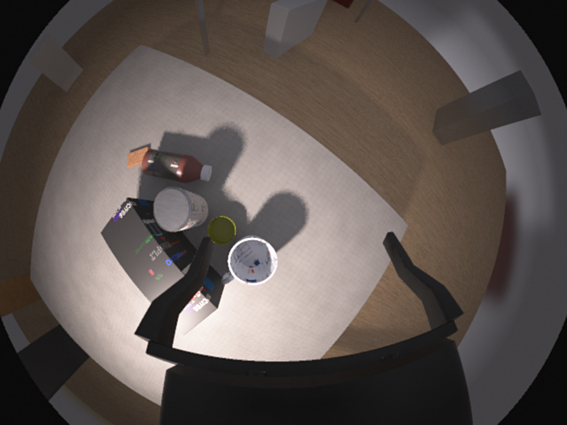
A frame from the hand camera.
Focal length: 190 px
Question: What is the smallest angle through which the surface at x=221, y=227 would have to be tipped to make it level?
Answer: 0°.

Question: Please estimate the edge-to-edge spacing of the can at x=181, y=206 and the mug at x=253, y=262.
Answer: 75 mm.

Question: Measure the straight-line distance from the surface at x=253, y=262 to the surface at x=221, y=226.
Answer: 100 mm.

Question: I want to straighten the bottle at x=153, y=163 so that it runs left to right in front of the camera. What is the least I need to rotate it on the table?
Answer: 12°.

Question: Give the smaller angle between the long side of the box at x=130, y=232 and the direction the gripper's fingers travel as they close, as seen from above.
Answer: 50°.

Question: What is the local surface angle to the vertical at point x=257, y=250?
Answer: 90°.

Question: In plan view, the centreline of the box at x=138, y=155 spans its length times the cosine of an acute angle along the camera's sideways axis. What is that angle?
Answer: 11°.

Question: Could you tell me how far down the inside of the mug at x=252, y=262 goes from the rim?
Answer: 80 mm.

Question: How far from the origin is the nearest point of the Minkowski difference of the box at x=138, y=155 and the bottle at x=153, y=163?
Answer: 16 mm.

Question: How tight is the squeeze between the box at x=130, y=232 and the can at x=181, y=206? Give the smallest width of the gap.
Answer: 16 mm.

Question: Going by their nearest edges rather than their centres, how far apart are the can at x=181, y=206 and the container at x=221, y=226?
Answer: 15 mm.

